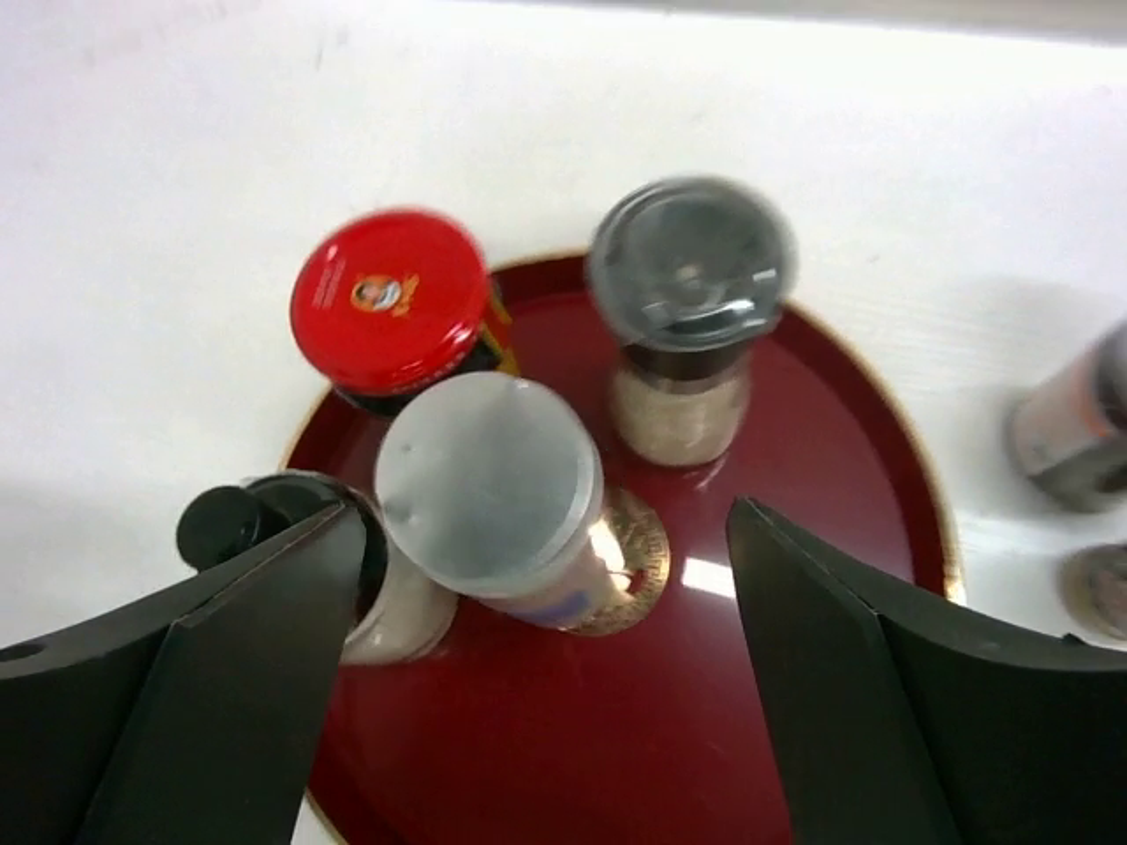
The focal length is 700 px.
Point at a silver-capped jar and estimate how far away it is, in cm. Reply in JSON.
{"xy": [691, 263], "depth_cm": 21.4}
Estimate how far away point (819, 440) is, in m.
0.33
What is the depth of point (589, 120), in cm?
41.2
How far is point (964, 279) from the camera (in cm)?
34.9
